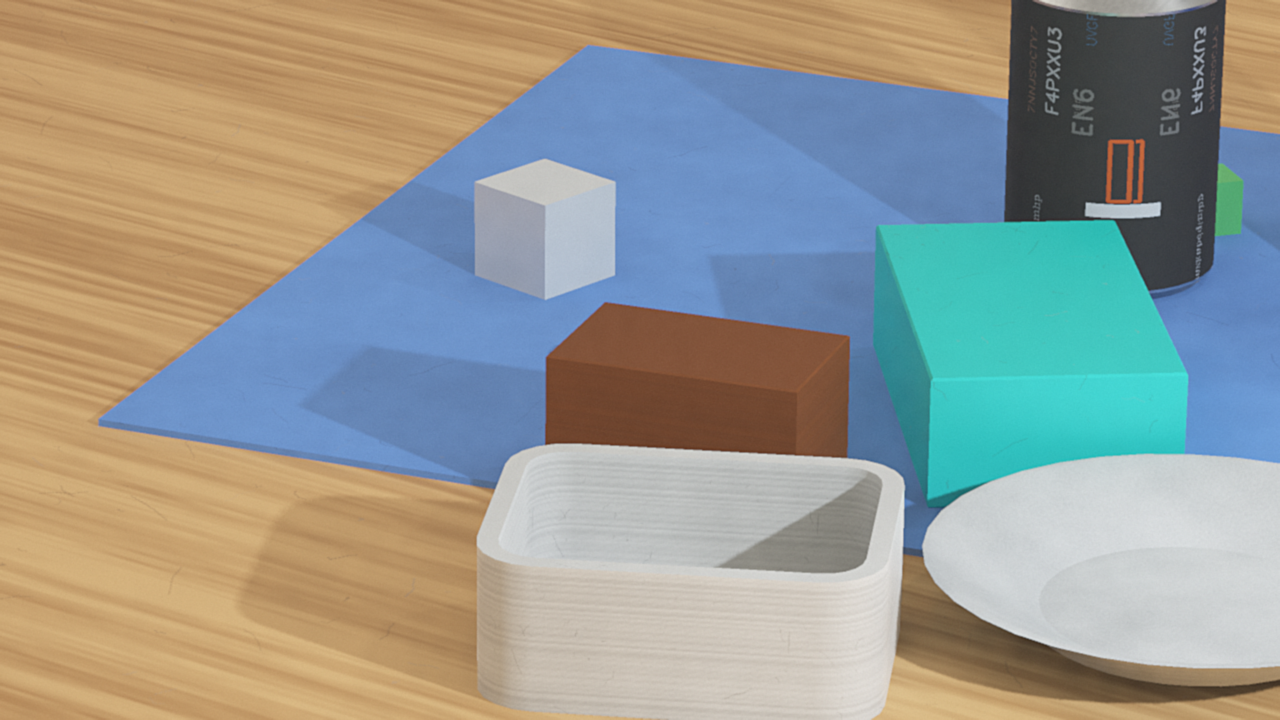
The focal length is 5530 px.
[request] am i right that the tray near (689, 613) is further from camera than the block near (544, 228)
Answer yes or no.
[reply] No
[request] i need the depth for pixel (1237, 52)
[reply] Around 2.19m.
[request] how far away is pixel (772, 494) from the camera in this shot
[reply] Approximately 1.67m.
